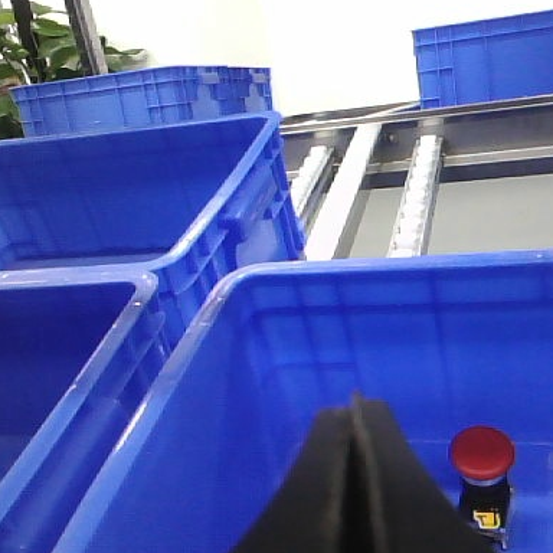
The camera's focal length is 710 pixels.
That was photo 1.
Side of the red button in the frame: right.
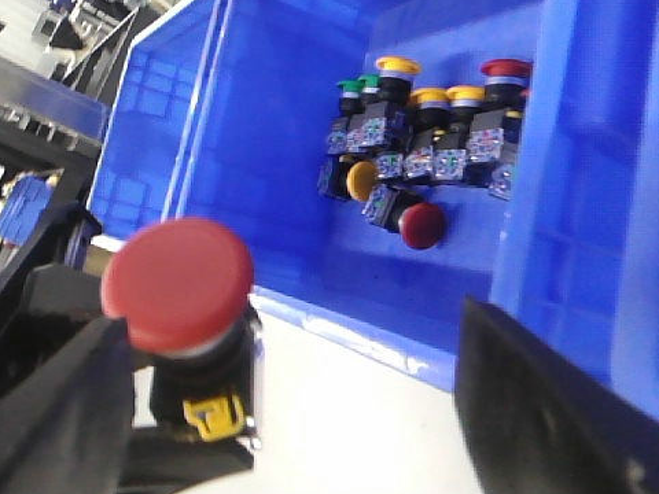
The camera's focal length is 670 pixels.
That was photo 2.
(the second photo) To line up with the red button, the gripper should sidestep left.
